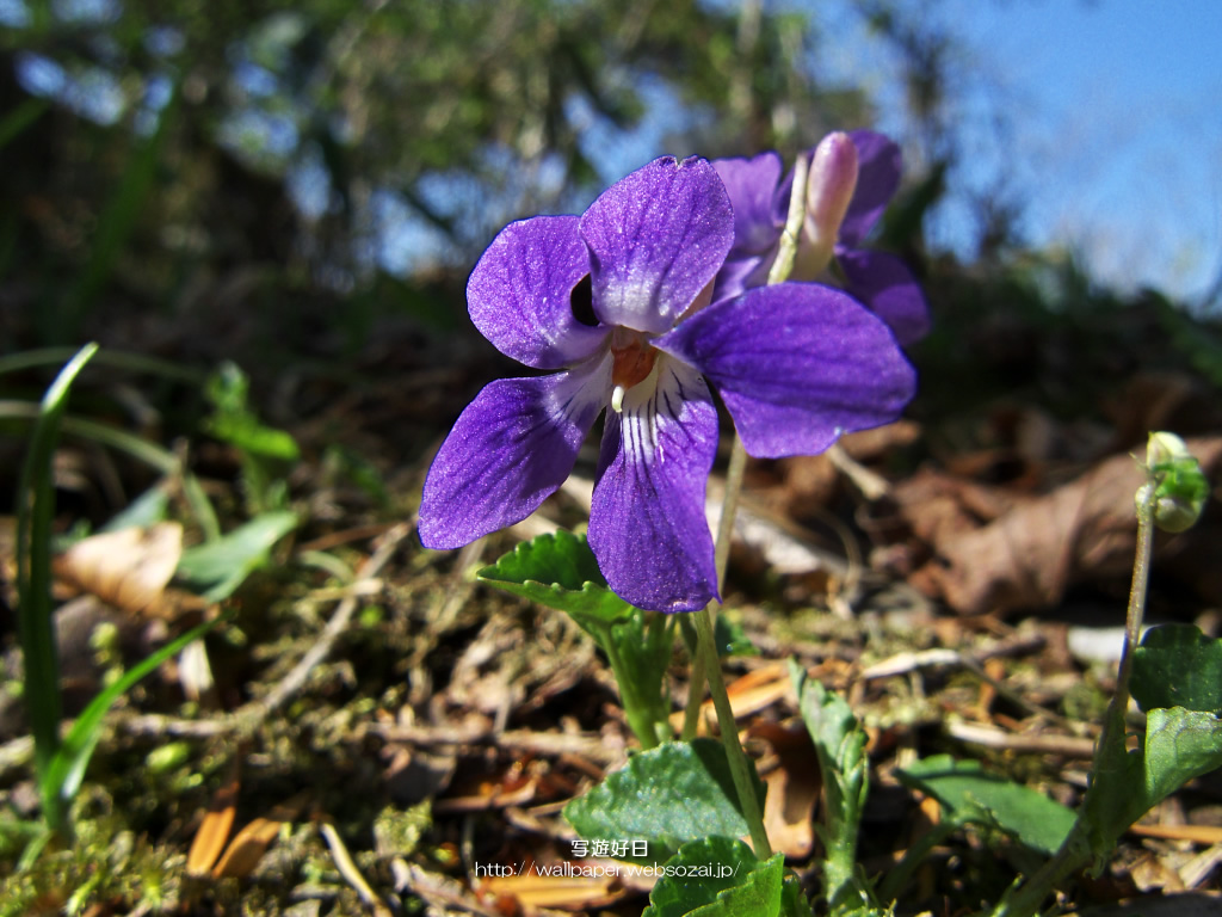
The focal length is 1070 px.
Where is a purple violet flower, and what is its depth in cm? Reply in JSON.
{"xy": [647, 376], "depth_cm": 5.4}
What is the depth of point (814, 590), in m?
0.10
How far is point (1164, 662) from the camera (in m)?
0.05
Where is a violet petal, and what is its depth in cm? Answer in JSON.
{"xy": [658, 493], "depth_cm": 4.9}
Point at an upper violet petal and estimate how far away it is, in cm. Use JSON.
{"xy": [797, 365], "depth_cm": 4.6}
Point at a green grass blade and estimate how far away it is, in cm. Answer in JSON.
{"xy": [42, 582], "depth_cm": 7.2}
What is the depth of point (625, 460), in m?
0.05
